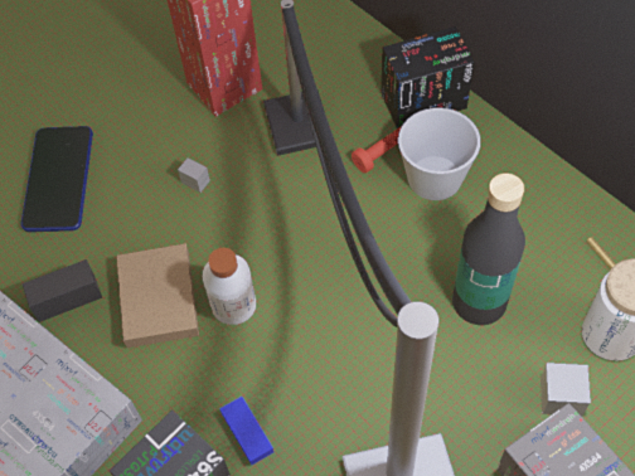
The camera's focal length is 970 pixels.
1. How far back from the lens is the bottle at (229,286) in mm? Roughly is fine.
Roughly 1024 millimeters.
2. How far apart are the bottle at (229,286) and the block at (565,388) in real space, point to point in mm? Roughly is fine.
It's about 358 millimeters.
3. How far is the box at (213,27) located from pixel (182,181) in mm? Roughly is fine.
Approximately 195 millimeters.
4. Guess how far pixel (224,251) is from the lens. Answer in mm. Roughly is fine.
1019 millimeters or so.
5. Distance of pixel (131,312) relative to pixel (43,81) in mm? Roughly is fine.
Roughly 392 millimeters.
6. What's the distance to the box at (213,27) from the camera position in mm? Roughly is fine.
Estimated at 1113 millimeters.
